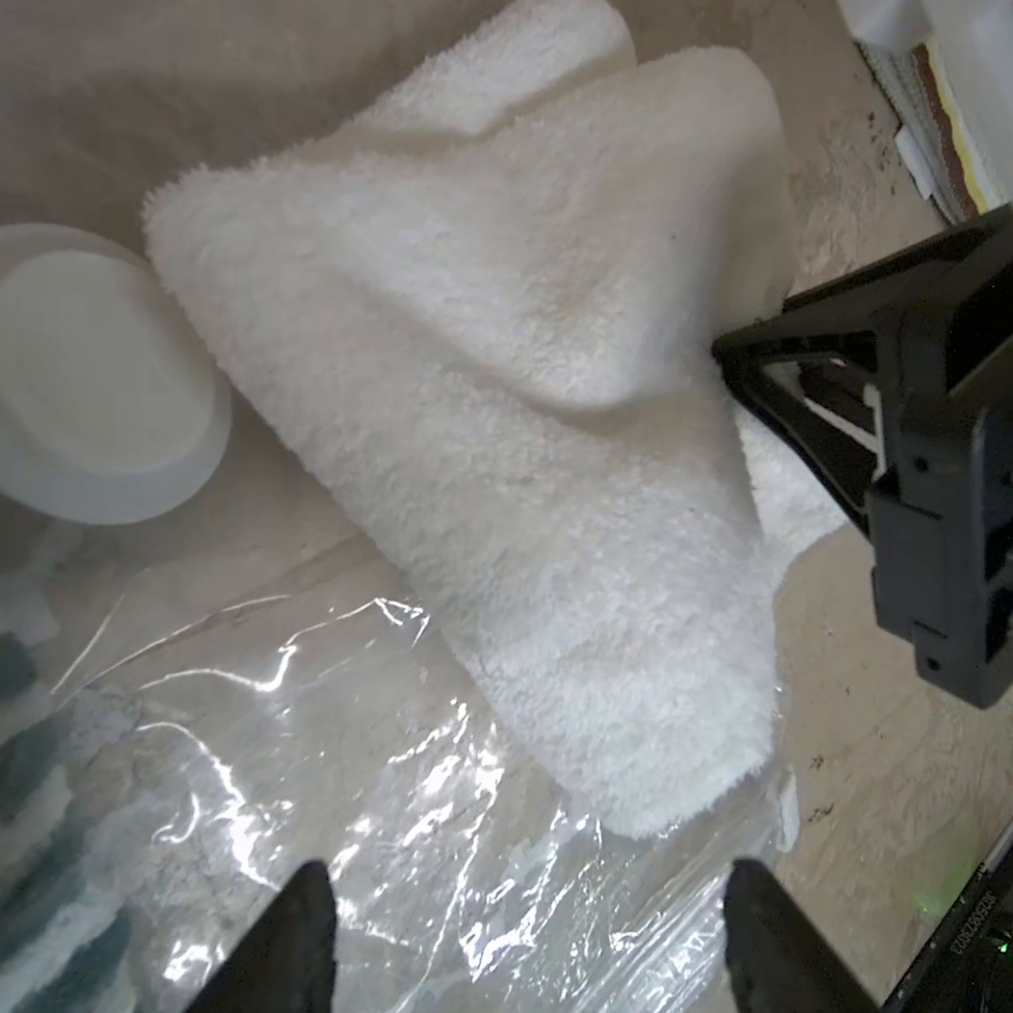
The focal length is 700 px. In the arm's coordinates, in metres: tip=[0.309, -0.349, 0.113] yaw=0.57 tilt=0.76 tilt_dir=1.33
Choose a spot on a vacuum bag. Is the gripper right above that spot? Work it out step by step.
Vacuum bag: at (414, 757)
Spot straight below the gripper: (320, 730)
Gap right in the image ≈ 0.026 m
Gap up in the image ≈ -0.011 m
Image right, in the arm's axes = (cos(yaw), sin(yaw)) = (cos(0.57), sin(0.57)) = (0.842, 0.540)
Image up, in the arm's axes = (-sin(yaw), cos(yaw)) = (-0.540, 0.842)
Move = gap right · image right + gap up · image up = 0.026 · (0.842, 0.540) + (-0.011) · (-0.540, 0.842) = (0.028, 0.005) m
Goal = tip + move = (0.309, -0.349) + (0.028, 0.005) = (0.337, -0.344) m
Distance to move = √(0.028² + 0.005²) = 0.028 m
Lined up (within 0.02 m)? 0.028 ≥ 0.02, so no
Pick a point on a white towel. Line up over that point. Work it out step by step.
White towel: at (488, 411)
Spot straight below the gripper: (320, 730)
Gap right in the image ≈ 0.021 m
Gap up in the image ≈ 0.072 m
Image right, in the arm's axes = (cos(yaw), sin(yaw)) = (cos(0.57), sin(0.57)) = (0.842, 0.540)
Image up, in the arm's axes = (-sin(yaw), cos(yaw)) = (-0.540, 0.842)
Move = gap right · image right + gap up · image up = 0.021 · (0.842, 0.540) + 0.072 · (-0.540, 0.842) = (-0.021, 0.072) m
Goal = tip + move = (0.309, -0.349) + (-0.021, 0.072) = (0.288, -0.277) m
Distance to move = √((-0.021)² + 0.072²) = 0.075 m
Lined up already (within 0.02 m)? 0.075 ≥ 0.02, so no
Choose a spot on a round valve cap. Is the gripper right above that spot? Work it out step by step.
Round valve cap: at (68, 370)
Spot straight below the gripper: (320, 730)
Gap right in the image ≈ -0.054 m
Gap up in the image ≈ 0.074 m
Image right, in the arm's axes = (cos(yaw), sin(yaw)) = (cos(0.57), sin(0.57)) = (0.842, 0.540)
Image up, in the arm's axes = (-sin(yaw), cos(yaw)) = (-0.540, 0.842)
Move = gap right · image right + gap up · image up = -0.054 · (0.842, 0.540) + 0.074 · (-0.540, 0.842) = (-0.085, 0.033) m
Goal = tip + move = (0.309, -0.349) + (-0.085, 0.033) = (0.224, -0.316) m
Distance to move = √((-0.085)² + 0.033²) = 0.091 m
Lined up (within 0.02 m)? 0.091 ≥ 0.02, so no
